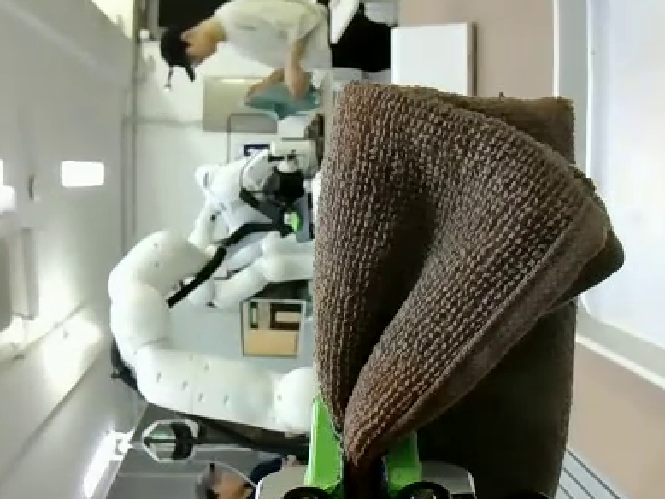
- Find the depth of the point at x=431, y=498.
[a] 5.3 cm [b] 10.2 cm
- b
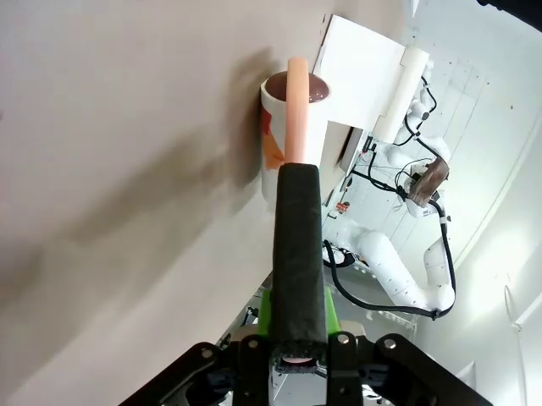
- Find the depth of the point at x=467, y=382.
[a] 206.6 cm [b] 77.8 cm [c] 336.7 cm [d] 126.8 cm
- a
